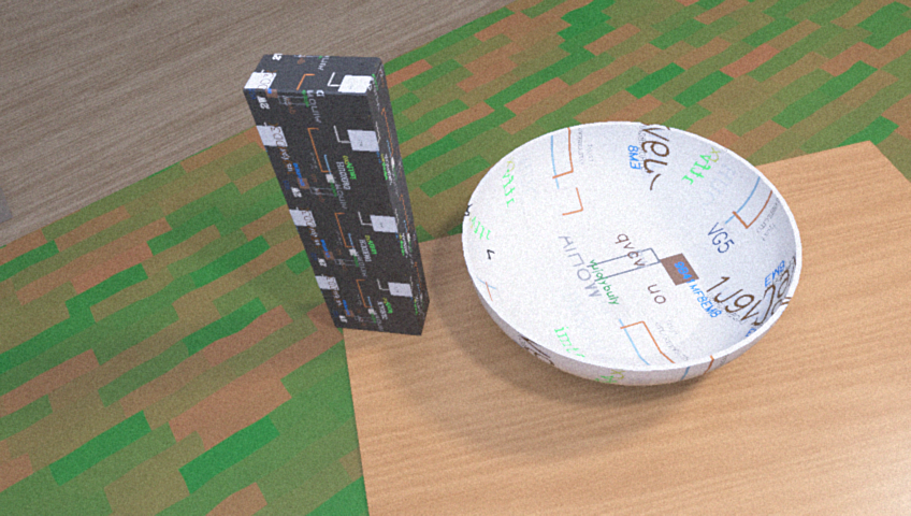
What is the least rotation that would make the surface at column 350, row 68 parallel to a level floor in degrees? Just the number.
0
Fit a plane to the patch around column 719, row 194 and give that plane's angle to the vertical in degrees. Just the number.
32
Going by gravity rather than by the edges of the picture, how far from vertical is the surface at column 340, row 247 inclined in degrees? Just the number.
0
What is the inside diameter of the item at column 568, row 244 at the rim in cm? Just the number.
17.4
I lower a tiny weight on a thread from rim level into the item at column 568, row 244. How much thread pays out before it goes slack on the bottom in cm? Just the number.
5.0
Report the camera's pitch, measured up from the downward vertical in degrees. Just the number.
40
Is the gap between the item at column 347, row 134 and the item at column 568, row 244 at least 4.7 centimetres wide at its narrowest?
No
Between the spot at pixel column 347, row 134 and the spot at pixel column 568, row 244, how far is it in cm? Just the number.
19.0
